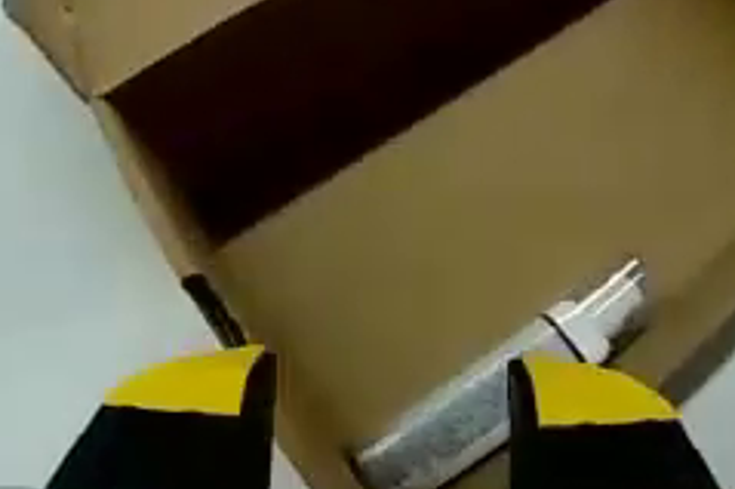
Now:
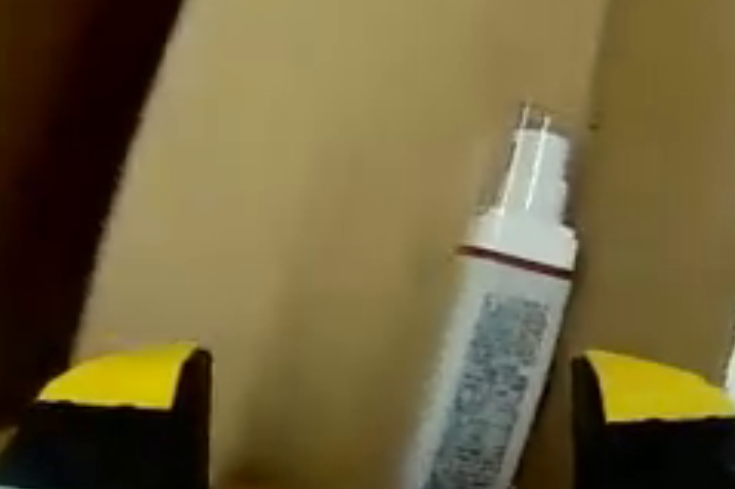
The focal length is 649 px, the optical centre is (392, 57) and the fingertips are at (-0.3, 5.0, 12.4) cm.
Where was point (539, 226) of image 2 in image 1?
[593, 330]
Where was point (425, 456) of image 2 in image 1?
[411, 424]
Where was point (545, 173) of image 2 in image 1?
[617, 304]
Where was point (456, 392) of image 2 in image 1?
[460, 398]
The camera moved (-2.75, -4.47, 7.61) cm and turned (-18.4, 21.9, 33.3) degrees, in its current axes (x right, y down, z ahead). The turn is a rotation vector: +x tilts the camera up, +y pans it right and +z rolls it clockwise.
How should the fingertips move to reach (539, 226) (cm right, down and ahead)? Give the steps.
Same point in image 1: (593, 330)
Lens distortion: significant, but it mostly cancels in the depth
Corrected for the turn = (593, 330) rotated by (18.4, -21.9, -33.3) degrees = (392, 38)
Disparity in y = 38 - 226 = -188 px
Pixels from centre = 38 - 57 = -19 px
Depth = (focal length * move down - pixels from centre * move ahead) / disparity = (649 * (-4.47) - (-19) * 7.61) / (-188) = (-2901.03 - (-144.59)) / (-188) = -2756.44 / (-188) = 14.7 cm
Right of the camera ≈ 3.5 cm
Down from the camera ≈ 4.0 cm
From the fingertips = (right, down, depth) - fingertips = (3.5, 4.0, 14.7) - (-0.3, 5.0, 12.4) = (3.8, -1.0, 2.3) cm
Between the fingers? no
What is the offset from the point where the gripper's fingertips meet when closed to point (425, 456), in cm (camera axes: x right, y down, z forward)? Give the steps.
Same point in image 1: (411, 424)
Lens distortion: too large to triangulate
Depth ≈ 13.3 cm
Right of the camera ≈ 0.8 cm
Down from the camera ≈ 9.5 cm
From the fingertips = (right, down, depth) - fingertips = (0.8, 9.5, 13.3) - (-0.3, 5.0, 12.4) = (1.1, 4.5, 0.9) cm
Between the fingers? no
